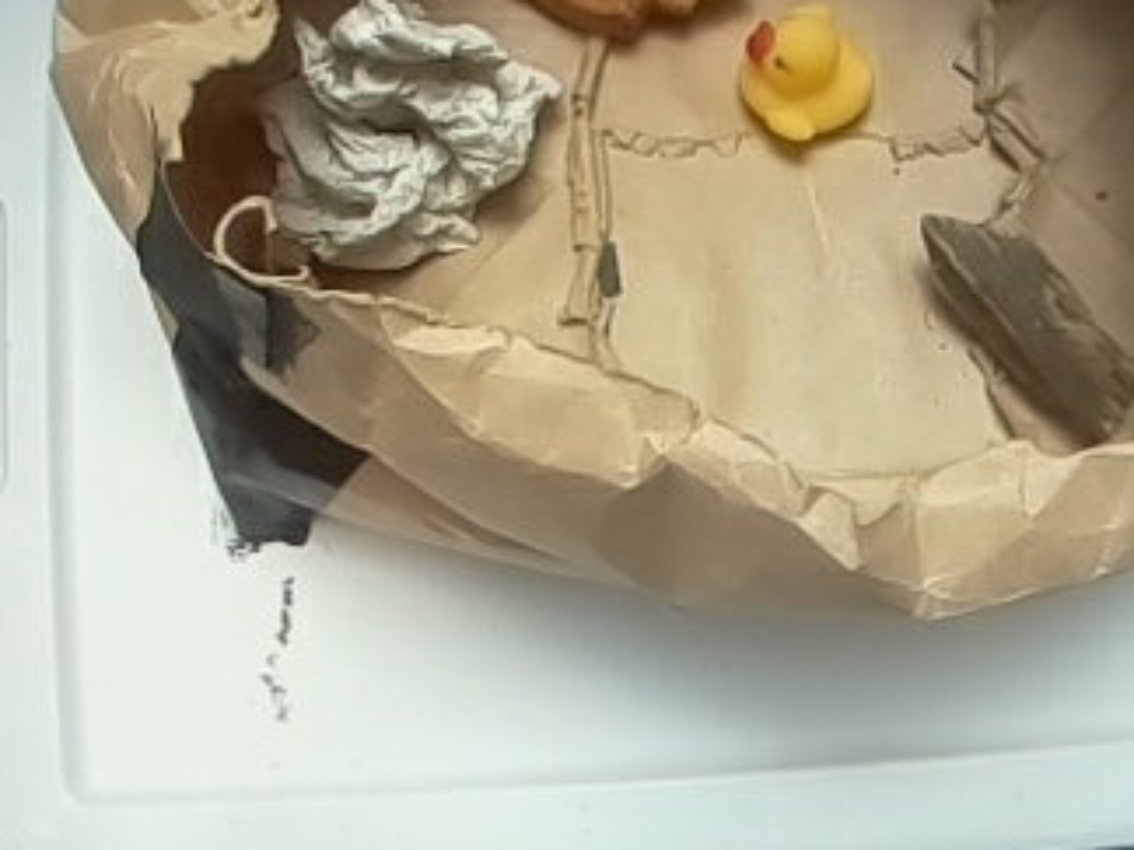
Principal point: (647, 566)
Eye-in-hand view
If the camera's axes are x right, y down, z forward, what are the coordinates of the white lid relative to the camera, in centimetres?
[2.5, 3.2, 29.9]
Please provide the camera-relative position of the wood chip as an (x, y, z) triple in centimetres, using the convention x right, y down, z forward.
[9.2, -5.6, 27.3]
